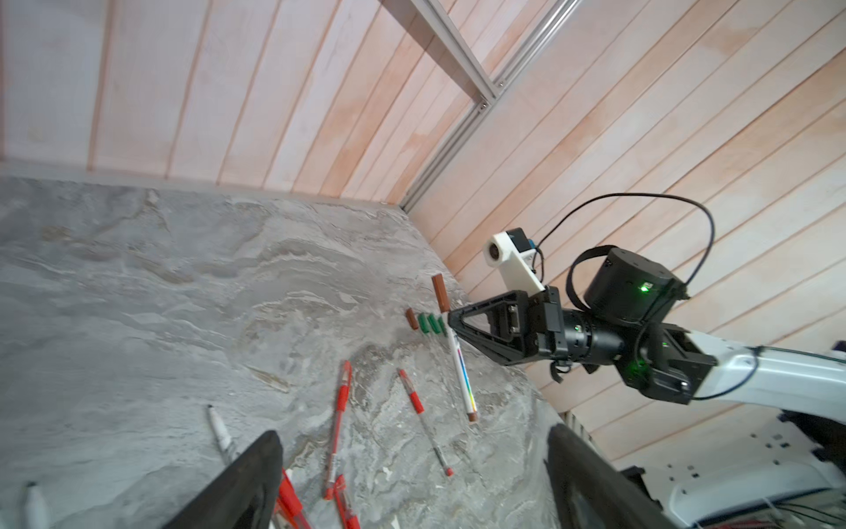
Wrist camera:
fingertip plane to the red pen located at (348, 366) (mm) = 234
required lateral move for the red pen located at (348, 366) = left
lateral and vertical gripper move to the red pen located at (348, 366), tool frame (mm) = left 88, down 194
